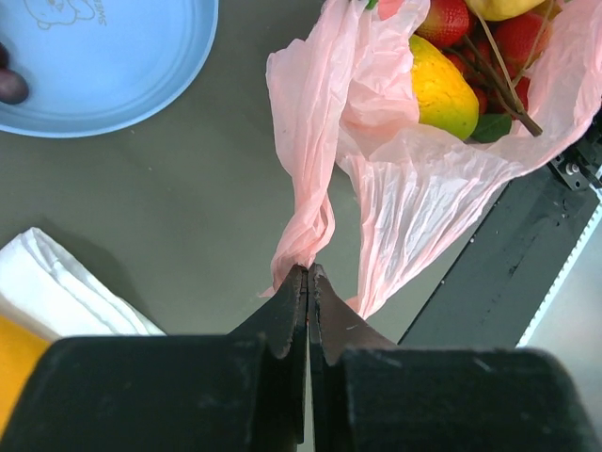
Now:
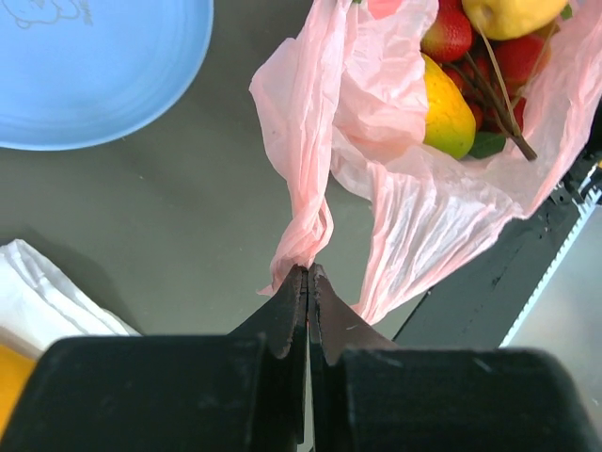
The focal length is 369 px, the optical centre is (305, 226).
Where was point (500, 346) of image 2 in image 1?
[520, 340]
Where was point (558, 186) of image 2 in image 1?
[572, 170]
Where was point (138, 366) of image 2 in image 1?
on the gripper
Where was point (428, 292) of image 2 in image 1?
[441, 281]
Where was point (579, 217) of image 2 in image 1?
[599, 203]
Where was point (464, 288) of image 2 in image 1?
[479, 277]
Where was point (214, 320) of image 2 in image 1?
[224, 309]
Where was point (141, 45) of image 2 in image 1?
[148, 43]
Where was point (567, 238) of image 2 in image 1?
[587, 226]
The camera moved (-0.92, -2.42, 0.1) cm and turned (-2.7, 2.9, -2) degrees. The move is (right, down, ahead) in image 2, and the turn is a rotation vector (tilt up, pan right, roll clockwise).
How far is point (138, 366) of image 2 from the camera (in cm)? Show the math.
Same point in image 1: it moves with the camera, so can't triangulate
Estimated depth ≈ 3.3 cm
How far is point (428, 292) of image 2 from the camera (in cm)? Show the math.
Same point in image 1: (441, 281)
Lens distortion: small
Without the rotation = (441, 281) rotated by (2.7, -2.9, 2) degrees = (418, 267)
Shift in y = 267 − 292 = -25 px
Pixels from centre = 267 − 226 = 41 px
Depth = (focal length × move down − pixels from centre × move ahead) / shift = (369 × (-2.42) − 41 × 0.1) / (-25) = (-892.98 − 4.1) / (-25) = -897.08 / (-25) = 35.9 cm
